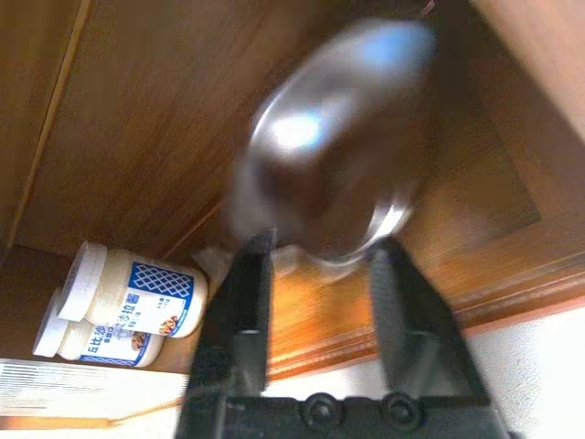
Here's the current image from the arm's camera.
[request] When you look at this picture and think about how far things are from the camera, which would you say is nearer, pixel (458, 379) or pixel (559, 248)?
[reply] Pixel (458, 379) is closer to the camera.
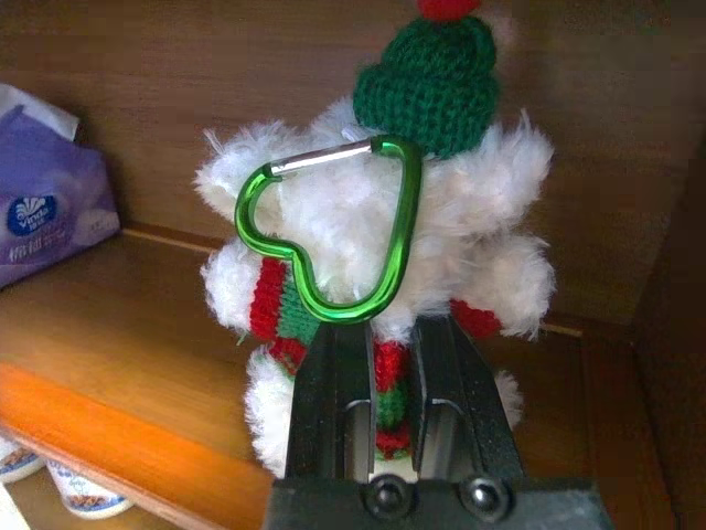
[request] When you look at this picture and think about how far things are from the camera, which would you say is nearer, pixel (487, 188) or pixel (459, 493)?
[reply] Pixel (459, 493) is closer to the camera.
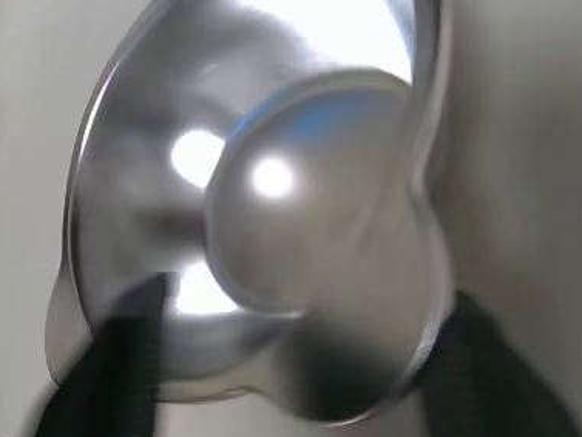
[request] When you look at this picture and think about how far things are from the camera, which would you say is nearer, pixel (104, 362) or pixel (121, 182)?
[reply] Pixel (104, 362) is closer to the camera.
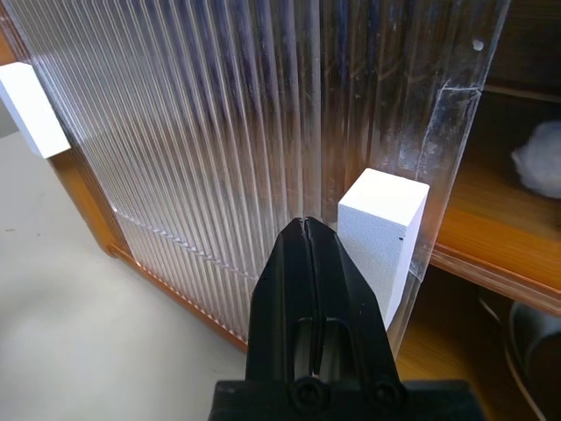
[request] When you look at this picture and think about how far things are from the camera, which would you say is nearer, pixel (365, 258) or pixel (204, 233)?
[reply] Pixel (365, 258) is closer to the camera.
